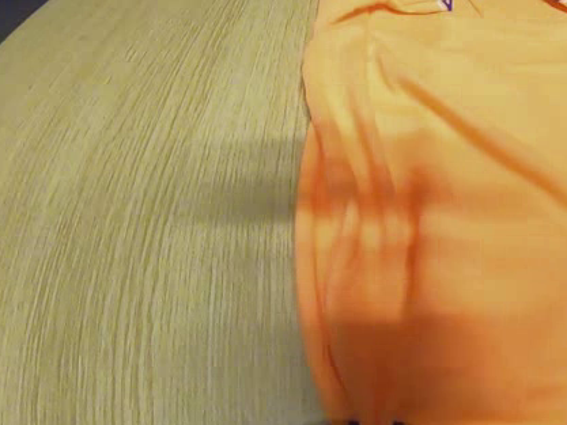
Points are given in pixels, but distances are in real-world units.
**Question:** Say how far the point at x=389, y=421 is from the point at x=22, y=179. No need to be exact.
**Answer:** ~0.27 m.

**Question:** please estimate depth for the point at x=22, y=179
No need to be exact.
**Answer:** ~0.25 m.

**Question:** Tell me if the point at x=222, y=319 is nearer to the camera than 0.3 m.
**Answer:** Yes.

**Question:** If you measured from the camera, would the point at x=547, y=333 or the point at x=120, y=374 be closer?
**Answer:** The point at x=547, y=333.

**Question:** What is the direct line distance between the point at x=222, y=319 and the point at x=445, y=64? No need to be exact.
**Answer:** ~0.21 m.

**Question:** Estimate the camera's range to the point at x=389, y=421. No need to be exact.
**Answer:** ~0.13 m.

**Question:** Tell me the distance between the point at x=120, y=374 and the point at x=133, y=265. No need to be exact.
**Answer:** ~0.06 m.

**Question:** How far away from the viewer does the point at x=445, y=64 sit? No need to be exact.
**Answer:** ~0.24 m.

